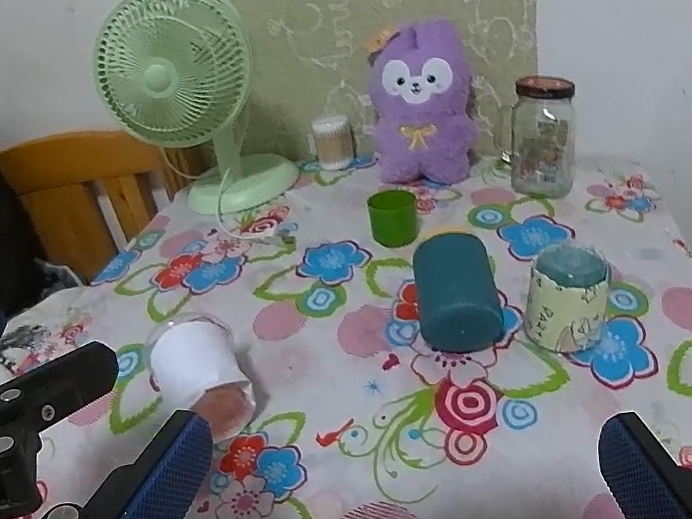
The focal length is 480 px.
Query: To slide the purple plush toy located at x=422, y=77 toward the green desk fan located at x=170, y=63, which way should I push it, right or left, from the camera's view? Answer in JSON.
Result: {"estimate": "left"}
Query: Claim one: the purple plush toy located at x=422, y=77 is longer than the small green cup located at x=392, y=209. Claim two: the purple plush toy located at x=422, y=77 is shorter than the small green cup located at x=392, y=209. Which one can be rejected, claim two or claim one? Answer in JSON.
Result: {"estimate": "claim two"}
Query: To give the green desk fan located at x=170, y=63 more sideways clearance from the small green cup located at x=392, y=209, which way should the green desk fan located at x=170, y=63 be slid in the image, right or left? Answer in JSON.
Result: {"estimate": "left"}
